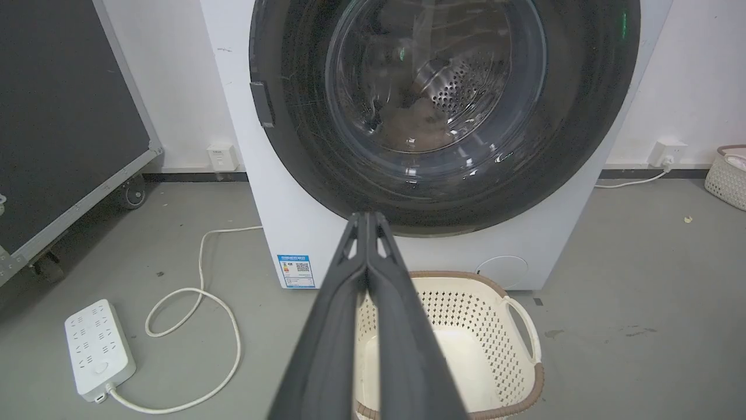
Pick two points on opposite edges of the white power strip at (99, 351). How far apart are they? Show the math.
True size: about 11.3 cm
Opposite edges: (71, 362), (126, 341)
Size in pixels = sqrt((126 - 71)^2 + (362 - 341)^2) = 59 px
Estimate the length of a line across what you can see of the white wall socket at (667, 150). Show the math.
True size: about 11.3 cm
Opposite edges: (660, 167), (674, 138)
Size in pixels = sqrt((674 - 660)^2 + (167 - 138)^2) = 32 px
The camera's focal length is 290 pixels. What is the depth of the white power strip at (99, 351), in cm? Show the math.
Depth = focal length * true size / size in pixels = 290 * 11.3 / 59 = 55.5 cm
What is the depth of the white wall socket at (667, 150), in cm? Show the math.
Depth = focal length * true size / size in pixels = 290 * 11.3 / 32 = 102.4 cm
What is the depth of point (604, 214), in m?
0.92
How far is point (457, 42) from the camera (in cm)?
40.1
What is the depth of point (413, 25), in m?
0.39
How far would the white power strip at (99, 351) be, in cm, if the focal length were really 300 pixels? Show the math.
Depth = focal length * true size / size in pixels = 300 * 11.3 / 59 = 57.5 cm
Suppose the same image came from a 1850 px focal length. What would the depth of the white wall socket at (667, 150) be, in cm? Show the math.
Depth = focal length * true size / size in pixels = 1850 * 11.3 / 32 = 653.3 cm
